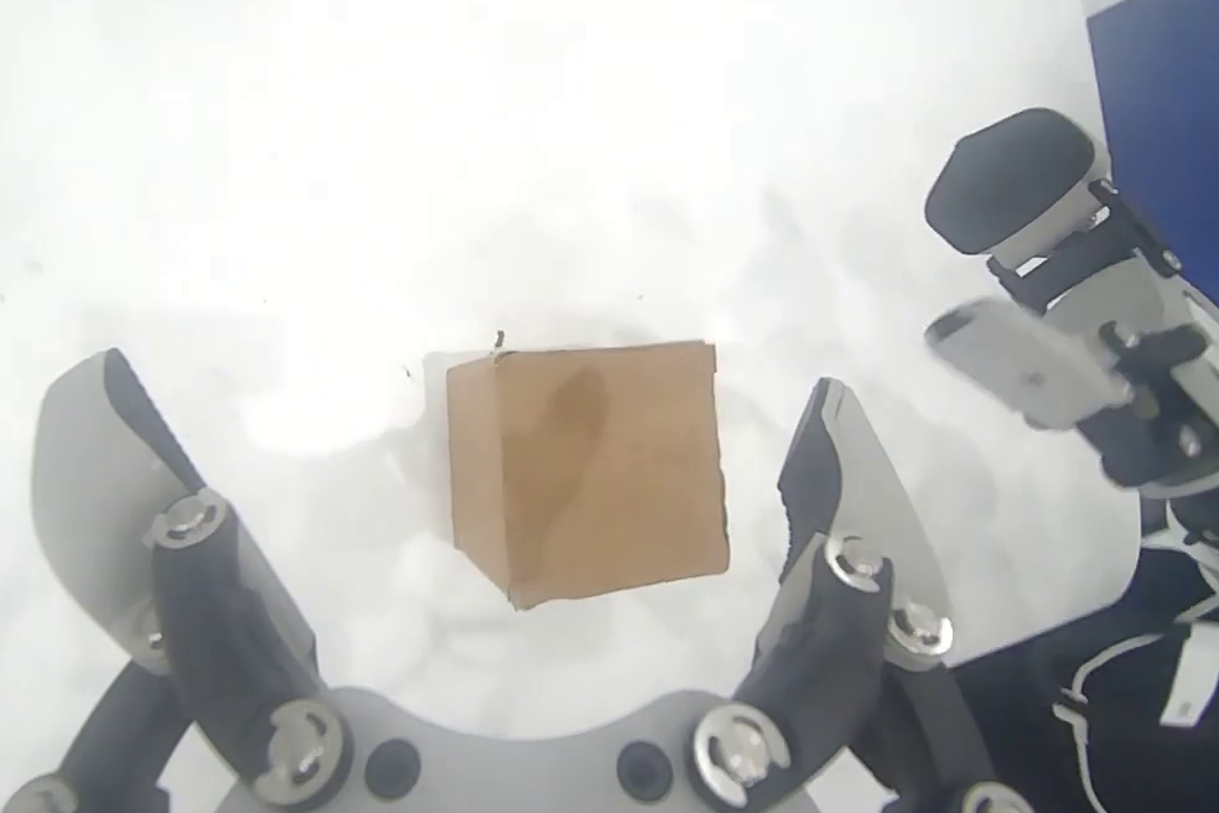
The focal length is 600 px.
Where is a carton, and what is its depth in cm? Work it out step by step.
Pixel: (586, 475)
Edges: (577, 348), (594, 597)
Span in the image = √((594 - 577)² + (597 - 348)²) = 250 px
Real span ≈ 8.0 cm
Distance from the camera = focal length · real span / span in the image = 600 · 8.0 / 250 = 19.2 cm
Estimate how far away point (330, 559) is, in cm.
24.0
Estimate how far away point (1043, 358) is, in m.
0.144
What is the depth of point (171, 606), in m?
0.068
